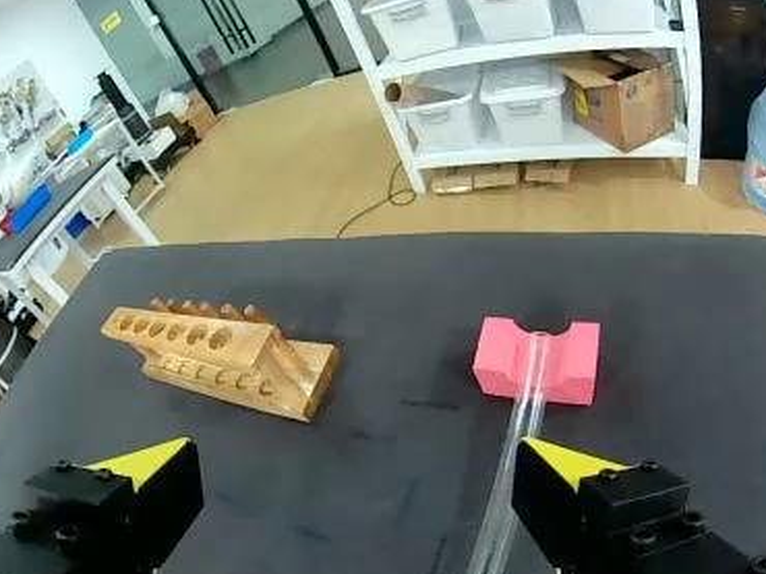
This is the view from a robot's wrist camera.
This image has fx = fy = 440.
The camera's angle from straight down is 47°.
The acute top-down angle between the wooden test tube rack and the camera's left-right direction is 19°.
